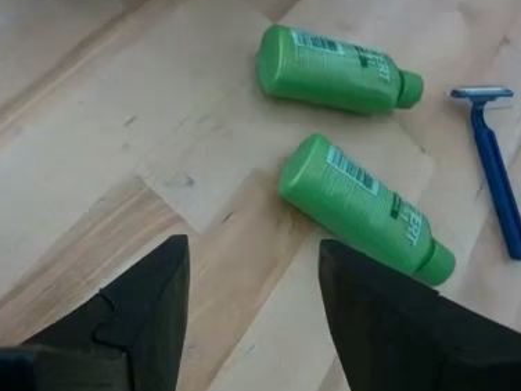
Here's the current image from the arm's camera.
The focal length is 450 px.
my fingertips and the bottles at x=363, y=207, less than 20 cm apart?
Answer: yes
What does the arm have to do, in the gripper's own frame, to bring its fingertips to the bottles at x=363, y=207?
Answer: 6.0 cm to the right / 3.0 cm down / 9.8 cm forward
